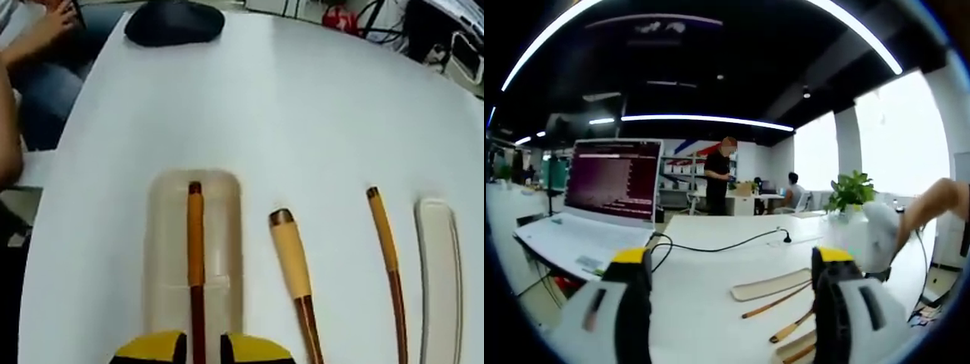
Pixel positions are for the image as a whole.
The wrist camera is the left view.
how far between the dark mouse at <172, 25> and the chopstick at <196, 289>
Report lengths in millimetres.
Around 224 mm, point to point.
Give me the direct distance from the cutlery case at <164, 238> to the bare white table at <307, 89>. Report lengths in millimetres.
Estimated: 173 mm.
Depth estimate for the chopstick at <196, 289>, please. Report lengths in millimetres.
Maybe 135 mm.
